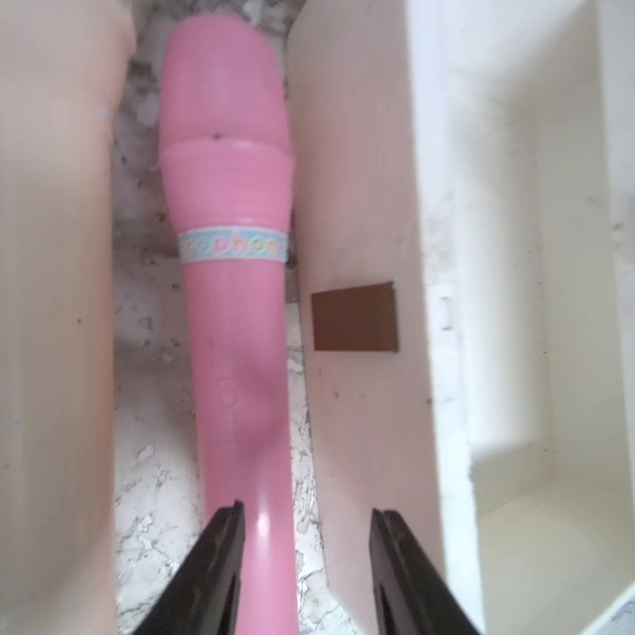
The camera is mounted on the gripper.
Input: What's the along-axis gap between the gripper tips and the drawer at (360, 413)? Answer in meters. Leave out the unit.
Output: 0.038
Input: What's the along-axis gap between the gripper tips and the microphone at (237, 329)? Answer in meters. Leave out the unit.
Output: 0.033
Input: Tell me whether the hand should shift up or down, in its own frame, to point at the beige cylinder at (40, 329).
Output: up
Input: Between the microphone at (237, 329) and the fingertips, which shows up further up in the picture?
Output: the microphone at (237, 329)
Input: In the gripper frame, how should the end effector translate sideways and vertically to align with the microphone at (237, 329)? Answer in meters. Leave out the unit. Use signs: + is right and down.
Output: -0.021, -0.038
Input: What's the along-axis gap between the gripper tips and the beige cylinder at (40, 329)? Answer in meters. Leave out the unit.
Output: 0.016
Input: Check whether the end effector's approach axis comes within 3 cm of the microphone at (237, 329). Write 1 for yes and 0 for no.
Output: 0
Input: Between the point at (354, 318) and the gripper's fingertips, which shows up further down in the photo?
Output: the gripper's fingertips
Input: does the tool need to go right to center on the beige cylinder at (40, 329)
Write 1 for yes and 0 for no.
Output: 0
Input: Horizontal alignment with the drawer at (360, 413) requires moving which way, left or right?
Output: right
